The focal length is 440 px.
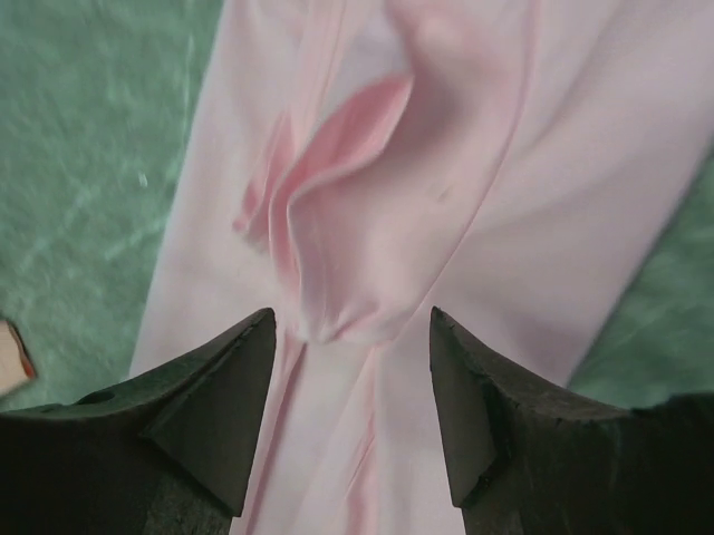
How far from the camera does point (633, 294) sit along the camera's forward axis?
0.18 metres

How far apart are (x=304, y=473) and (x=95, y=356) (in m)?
0.18

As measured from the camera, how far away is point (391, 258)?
21.6 centimetres

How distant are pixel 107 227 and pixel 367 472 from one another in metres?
0.23

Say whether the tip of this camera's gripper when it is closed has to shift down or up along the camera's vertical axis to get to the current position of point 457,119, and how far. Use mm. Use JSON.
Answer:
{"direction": "up", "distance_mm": 84}

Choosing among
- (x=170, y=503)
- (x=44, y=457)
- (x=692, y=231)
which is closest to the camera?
(x=44, y=457)

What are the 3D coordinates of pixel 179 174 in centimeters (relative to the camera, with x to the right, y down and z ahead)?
(-11.5, -5.6, 26.8)

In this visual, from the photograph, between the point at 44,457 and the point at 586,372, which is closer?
the point at 44,457

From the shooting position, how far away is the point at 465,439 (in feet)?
0.30

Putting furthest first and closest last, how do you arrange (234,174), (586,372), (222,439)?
(234,174) → (586,372) → (222,439)

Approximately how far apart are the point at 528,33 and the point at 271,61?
128mm

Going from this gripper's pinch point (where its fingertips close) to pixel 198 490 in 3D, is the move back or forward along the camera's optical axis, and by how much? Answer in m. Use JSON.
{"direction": "back", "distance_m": 0.067}

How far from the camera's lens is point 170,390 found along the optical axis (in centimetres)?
7.9

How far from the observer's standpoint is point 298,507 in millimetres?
257

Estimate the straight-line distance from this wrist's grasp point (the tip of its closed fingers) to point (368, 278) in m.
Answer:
0.07

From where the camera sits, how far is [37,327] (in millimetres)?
342

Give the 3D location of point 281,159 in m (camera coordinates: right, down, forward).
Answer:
(-0.044, -0.056, 0.230)

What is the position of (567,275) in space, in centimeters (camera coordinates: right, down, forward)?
(8.6, 0.4, 18.6)

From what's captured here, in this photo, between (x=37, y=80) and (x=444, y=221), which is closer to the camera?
(x=444, y=221)

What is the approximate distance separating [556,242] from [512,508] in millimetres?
140

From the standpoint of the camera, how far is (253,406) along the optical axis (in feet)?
0.40

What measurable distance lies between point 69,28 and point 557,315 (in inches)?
13.78

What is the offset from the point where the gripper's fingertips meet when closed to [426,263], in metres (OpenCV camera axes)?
(0.034, -0.019, 0.060)

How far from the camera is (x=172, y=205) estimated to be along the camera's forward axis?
272 mm

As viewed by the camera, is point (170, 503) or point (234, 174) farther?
point (234, 174)

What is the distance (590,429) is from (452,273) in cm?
16.4

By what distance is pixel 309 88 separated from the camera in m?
0.22
